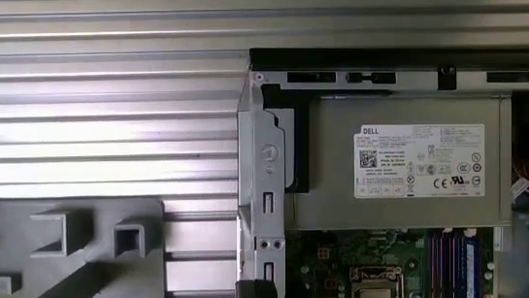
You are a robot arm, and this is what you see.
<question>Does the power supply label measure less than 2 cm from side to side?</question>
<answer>no</answer>
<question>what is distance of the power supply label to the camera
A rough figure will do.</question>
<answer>about 22 cm</answer>
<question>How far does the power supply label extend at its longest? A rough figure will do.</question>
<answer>about 8 cm</answer>
